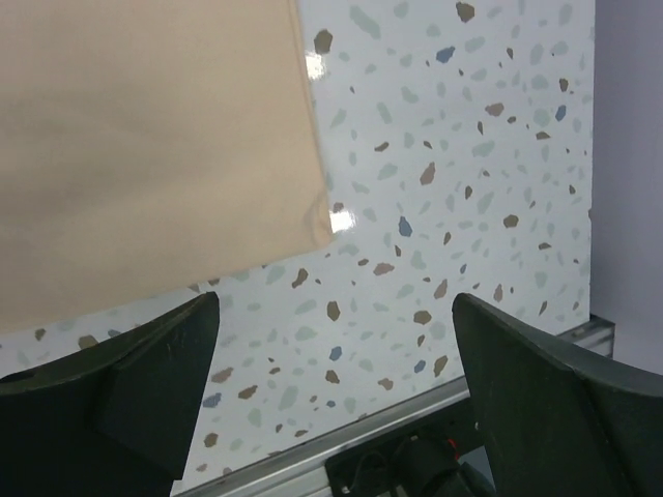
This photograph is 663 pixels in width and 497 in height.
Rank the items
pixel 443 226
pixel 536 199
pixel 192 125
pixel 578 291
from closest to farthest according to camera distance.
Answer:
pixel 192 125 → pixel 443 226 → pixel 536 199 → pixel 578 291

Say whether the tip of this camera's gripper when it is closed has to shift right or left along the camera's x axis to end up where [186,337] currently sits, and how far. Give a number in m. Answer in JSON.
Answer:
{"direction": "left", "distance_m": 0.043}

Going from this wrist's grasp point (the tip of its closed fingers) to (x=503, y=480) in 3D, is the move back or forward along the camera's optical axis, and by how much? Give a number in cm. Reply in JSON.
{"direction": "back", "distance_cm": 4.4}

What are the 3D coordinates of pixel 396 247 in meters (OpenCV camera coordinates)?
(0.053, -0.007, 0.385)

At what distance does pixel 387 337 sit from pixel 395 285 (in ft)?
0.18

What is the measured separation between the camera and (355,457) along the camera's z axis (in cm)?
43.1

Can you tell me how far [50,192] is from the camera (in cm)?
28.0

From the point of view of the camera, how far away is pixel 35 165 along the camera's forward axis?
0.896ft

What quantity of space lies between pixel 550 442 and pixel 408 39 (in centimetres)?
33.3

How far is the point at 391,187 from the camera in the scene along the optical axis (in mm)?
366

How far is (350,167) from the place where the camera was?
13.71 inches

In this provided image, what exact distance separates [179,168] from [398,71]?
0.635ft

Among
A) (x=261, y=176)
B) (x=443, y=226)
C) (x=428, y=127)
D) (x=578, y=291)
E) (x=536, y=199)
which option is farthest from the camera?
(x=578, y=291)

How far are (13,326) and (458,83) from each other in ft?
1.33

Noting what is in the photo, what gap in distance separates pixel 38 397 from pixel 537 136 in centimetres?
44.3

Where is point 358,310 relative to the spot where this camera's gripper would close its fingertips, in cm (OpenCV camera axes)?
(2.0, 3.5, 24.0)

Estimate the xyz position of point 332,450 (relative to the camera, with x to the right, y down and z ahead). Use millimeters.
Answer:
(-8, 205, 424)

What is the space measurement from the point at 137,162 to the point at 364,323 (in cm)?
24.0

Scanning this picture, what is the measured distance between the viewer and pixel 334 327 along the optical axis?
15.20 inches

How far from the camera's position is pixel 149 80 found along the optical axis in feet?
0.93

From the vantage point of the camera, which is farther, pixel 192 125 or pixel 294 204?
pixel 294 204

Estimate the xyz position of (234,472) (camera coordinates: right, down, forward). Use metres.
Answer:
(-0.103, 0.212, 0.394)

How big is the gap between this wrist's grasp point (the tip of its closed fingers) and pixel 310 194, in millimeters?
207

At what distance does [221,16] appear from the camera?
28.6 cm

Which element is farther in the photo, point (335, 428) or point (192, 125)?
point (335, 428)

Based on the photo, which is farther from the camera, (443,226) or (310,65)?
(443,226)

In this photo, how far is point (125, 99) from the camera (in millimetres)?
280
